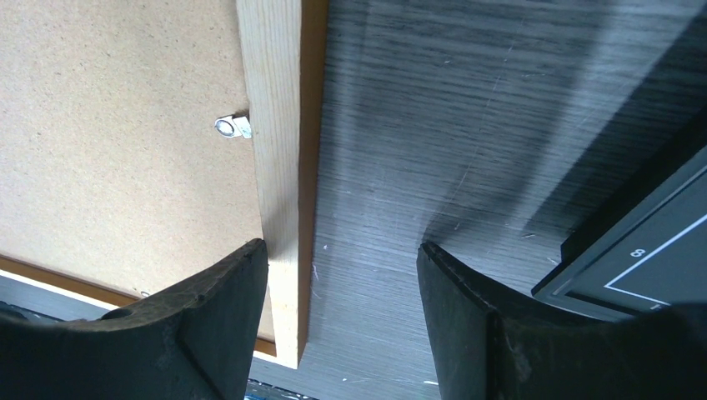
Q1. Not the pixel distance, the real one: how far is the spot at <297, 49> from the spot at <676, 221>?
A1. 9.8cm

Q2. Straight-line distance, the spot at <586, 193> to the spot at <225, 372>?
A2. 11.9cm

Q3. How far is the spot at <586, 193> from where the picture was taken?
A3. 11.1cm

Q4. I want to know how far the spot at <676, 221> is from the camera.
A4. 8.5cm

